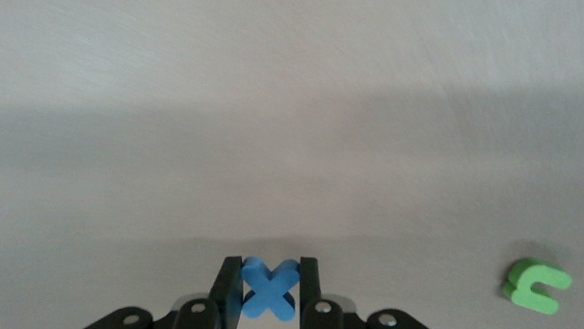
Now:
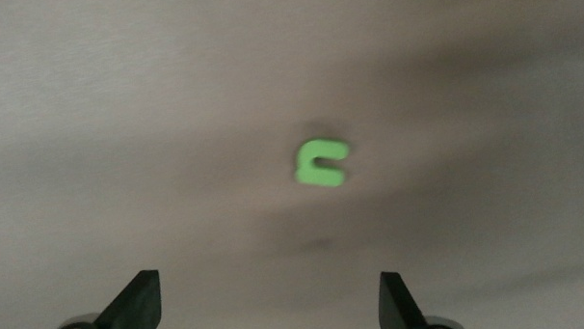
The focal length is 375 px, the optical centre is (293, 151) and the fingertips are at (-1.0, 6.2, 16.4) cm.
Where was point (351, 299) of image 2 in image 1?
out of view
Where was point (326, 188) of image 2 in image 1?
[538, 313]
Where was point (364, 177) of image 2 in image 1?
[577, 308]
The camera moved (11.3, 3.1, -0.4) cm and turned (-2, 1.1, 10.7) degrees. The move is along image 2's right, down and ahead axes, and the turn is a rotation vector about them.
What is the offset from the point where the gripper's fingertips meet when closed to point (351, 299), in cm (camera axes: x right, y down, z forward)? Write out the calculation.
Match in image 1: out of view, so can't triangulate
Depth by eye ≈ 21.4 cm
Right of the camera = (x − centre x) × depth / focal length = (351 − 293) × 21.4 / 375 = 3.3 cm
Down from the camera = (y − centre y) × depth / focal length = (299 − 151) × 21.4 / 375 = 8.4 cm
Offset = (right, down, depth) − fingertips = (3.3, 8.4, 21.4) − (-1.0, 6.2, 16.4) = (4.3, 2.2, 5.0) cm
Is that point where the fingertips would close? no
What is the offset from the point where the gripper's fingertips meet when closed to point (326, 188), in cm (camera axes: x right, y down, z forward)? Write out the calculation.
Match in image 1: (538, 313)
Lens distortion: small
Corrected for the turn = (538, 313) rotated by (2, -1.1, -10.7) degrees = (549, 250)
Shift in x = 549 − 326 = 223 px
Pixels from centre = 549 − 293 = 256 px
Depth = (focal length × move right − pixels from centre × move ahead) / shift = (375 × 11.3 − 256 × (-0.4)) / 223 = (4237.5 − (-102.4)) / 223 = 4339.9 / 223 = 19.5 cm
Right of the camera = (x − centre x) × depth / focal length = (326 − 293) × 19.5 / 375 = 1.7 cm
Down from the camera = (y − centre y) × depth / focal length = (188 − 151) × 19.5 / 375 = 1.9 cm
Offset = (right, down, depth) − fingertips = (1.7, 1.9, 19.5) − (-1.0, 6.2, 16.4) = (2.7, -4.3, 3.1) cm
Is that point where the fingertips would close? no
